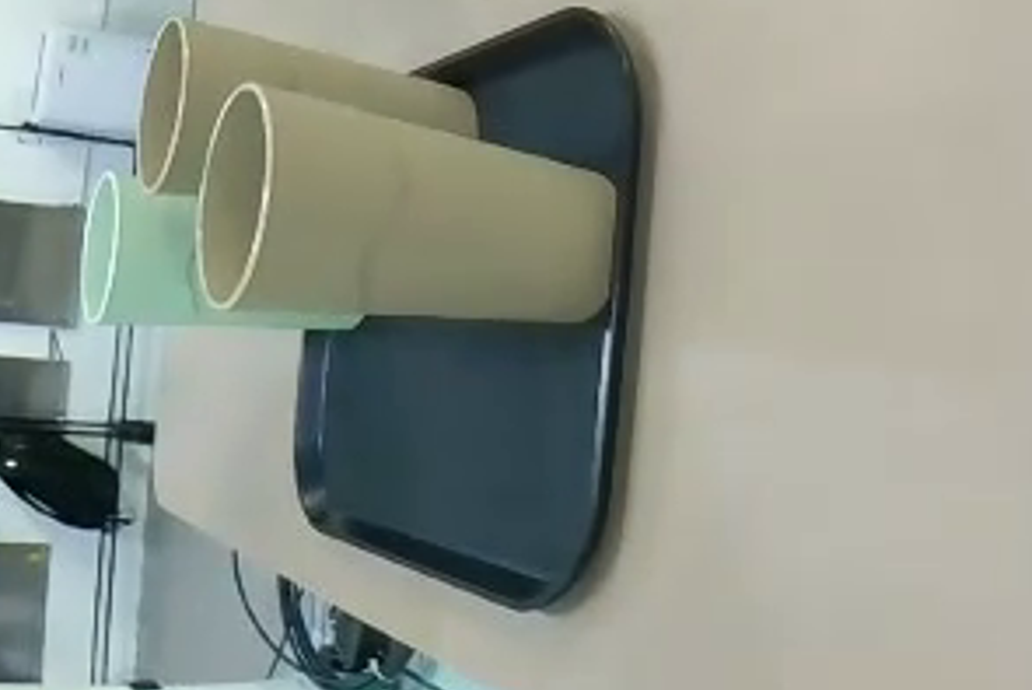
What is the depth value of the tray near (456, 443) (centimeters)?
The tray near (456, 443) sits about 63.3 cm away.
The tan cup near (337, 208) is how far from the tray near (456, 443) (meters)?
Looks like 0.211 m.
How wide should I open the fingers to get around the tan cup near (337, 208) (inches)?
Around 2.8 in, I'd say.
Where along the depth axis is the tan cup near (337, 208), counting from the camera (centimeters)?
Looks like 44.5 cm.
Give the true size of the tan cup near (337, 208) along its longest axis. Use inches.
6.6 in, roughly.
